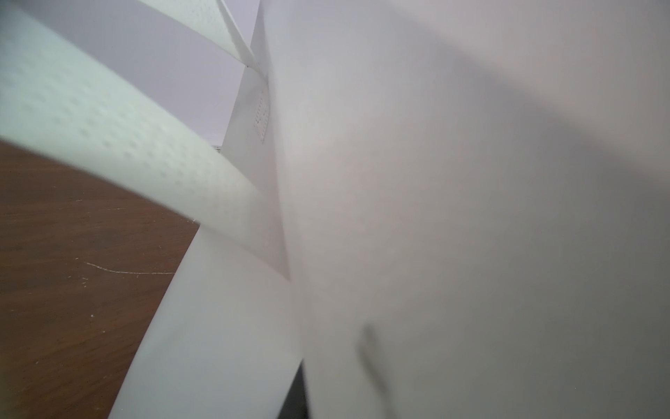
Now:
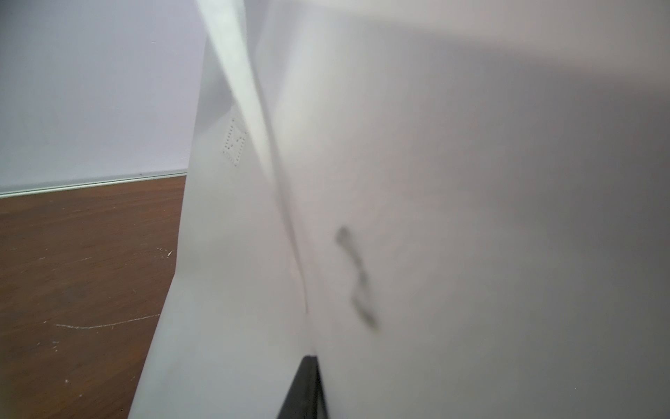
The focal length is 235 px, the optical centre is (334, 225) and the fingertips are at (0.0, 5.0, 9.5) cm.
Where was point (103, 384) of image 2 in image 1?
[125, 325]
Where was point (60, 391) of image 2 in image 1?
[86, 324]
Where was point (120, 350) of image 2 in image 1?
[142, 297]
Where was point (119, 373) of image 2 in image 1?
[140, 319]
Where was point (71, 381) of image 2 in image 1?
[95, 317]
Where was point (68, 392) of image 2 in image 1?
[92, 327]
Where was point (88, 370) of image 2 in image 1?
[112, 310]
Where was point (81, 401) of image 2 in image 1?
[104, 337]
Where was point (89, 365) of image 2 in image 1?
[113, 306]
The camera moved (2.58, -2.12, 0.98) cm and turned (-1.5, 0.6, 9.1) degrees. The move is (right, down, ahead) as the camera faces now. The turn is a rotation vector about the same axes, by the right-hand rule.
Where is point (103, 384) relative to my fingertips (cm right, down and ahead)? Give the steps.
In image 1: (125, 325)
Lens distortion: small
With the camera's turn undone = (125, 325) rotated by (1.5, -0.6, -9.1) degrees = (141, 350)
Parallax in x = 141 - 103 = 38 px
Pixels from centre = 141 - 334 = -193 px
Depth = (focal length × move right - pixels from centre × move ahead) / parallax = (235 × 2.58 - (-193) × 0.98) / 38 = (606.3 - (-189.14)) / 38 = 795.44 / 38 = 20.9 cm
Right of the camera ≈ -20.8 cm
Down from the camera ≈ 13.2 cm
From the fingertips = (right, down, depth) - fingertips = (-20.8, 13.2, 20.9) - (0.0, 5.0, 9.5) = (-20.8, 8.2, 11.4) cm
If I closed now, would that point be between the fingertips? no
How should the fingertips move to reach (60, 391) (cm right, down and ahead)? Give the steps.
In image 1: (86, 324)
Lens distortion: small
With the camera's turn undone = (86, 324) rotated by (1.5, -0.6, -9.1) degrees = (102, 356)
Parallax in x = 102 - 60 = 42 px
Pixels from centre = 102 - 334 = -232 px
Depth = (focal length × move right - pixels from centre × move ahead) / parallax = (235 × 2.58 - (-232) × 0.98) / 42 = (606.3 - (-227.36)) / 42 = 833.66 / 42 = 19.8 cm
Right of the camera ≈ -23.4 cm
Down from the camera ≈ 13.1 cm
From the fingertips = (right, down, depth) - fingertips = (-23.4, 13.1, 19.8) - (0.0, 5.0, 9.5) = (-23.4, 8.1, 10.3) cm
If I closed now, would that point be between the fingertips? no
